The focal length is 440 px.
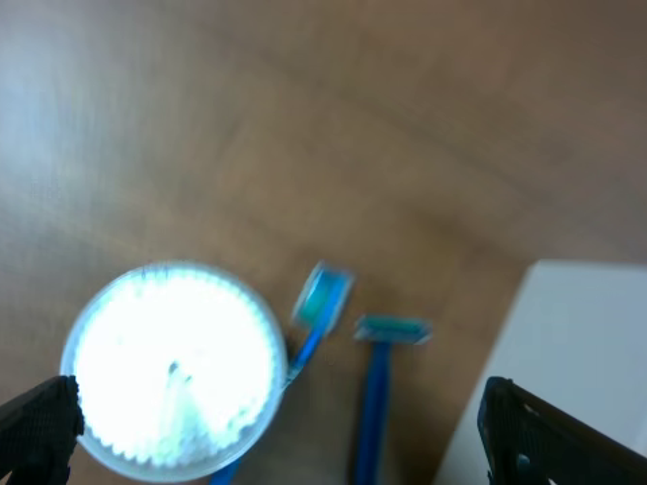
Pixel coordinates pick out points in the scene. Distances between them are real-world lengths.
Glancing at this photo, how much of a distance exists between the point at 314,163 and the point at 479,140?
113 millimetres

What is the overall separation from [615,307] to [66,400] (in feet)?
0.818

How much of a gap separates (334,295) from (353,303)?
0.023 meters

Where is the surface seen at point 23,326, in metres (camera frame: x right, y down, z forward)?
(-0.154, 0.043, 0.210)

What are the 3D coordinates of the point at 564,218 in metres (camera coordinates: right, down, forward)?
(0.164, -0.016, 0.315)

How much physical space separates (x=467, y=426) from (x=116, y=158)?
0.868 ft

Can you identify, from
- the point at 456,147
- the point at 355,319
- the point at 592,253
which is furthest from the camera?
the point at 592,253

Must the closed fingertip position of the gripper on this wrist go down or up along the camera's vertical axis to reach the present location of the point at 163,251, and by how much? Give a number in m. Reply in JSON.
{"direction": "up", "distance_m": 0.029}

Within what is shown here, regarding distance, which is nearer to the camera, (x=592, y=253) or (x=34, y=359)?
(x=34, y=359)

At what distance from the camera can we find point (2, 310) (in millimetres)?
207

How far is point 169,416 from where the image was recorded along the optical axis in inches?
6.28

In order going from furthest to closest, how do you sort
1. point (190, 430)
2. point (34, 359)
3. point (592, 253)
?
point (592, 253) > point (34, 359) > point (190, 430)

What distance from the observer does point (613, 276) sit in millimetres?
243

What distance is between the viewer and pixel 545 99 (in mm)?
310

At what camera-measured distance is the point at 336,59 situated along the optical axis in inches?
10.35

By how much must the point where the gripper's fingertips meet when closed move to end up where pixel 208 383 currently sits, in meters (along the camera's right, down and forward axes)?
(-0.034, 0.020, 0.069)

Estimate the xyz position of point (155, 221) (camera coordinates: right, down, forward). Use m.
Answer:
(-0.091, -0.011, 0.231)

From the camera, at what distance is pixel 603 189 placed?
1.068 feet

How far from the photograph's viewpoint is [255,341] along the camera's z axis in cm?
16.9

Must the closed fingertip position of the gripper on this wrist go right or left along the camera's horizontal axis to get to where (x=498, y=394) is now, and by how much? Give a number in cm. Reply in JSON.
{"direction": "right", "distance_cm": 4.5}

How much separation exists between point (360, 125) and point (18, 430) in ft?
0.772

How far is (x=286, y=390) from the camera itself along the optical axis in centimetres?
25.4

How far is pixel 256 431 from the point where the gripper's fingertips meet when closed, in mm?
85

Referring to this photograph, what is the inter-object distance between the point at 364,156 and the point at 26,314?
8.14 inches

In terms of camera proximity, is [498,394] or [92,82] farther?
[92,82]

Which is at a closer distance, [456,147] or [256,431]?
[256,431]

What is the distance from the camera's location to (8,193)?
208 millimetres
